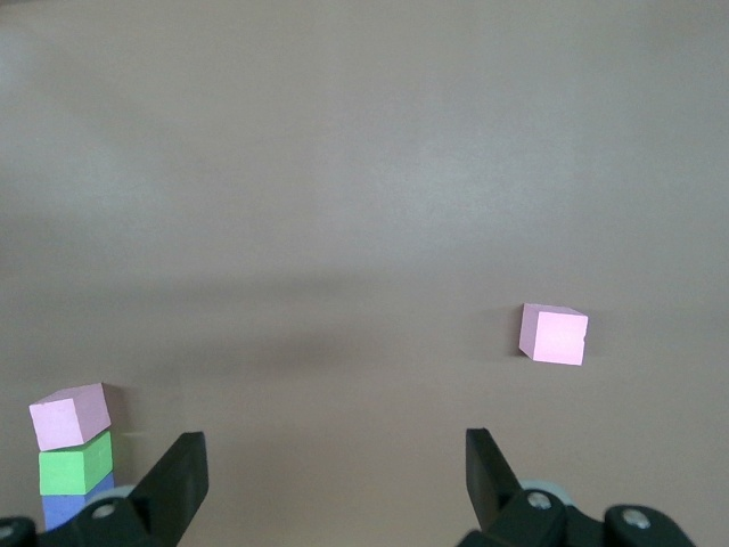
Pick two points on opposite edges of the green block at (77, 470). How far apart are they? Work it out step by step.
Actual span ~ 6.3 cm
Edges: (70, 447), (85, 493)
Span in pixels = sqrt((85 - 70)**2 + (493 - 447)**2) = 48 px
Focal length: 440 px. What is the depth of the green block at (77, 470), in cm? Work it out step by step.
Distance = focal length * actual span / span in pixels = 440 * 6.3 / 48 = 57.8 cm
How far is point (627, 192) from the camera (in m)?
0.566
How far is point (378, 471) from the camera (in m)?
0.622
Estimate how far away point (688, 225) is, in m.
0.568
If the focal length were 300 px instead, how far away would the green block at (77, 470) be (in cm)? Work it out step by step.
Distance = focal length * actual span / span in pixels = 300 * 6.3 / 48 = 39.4 cm
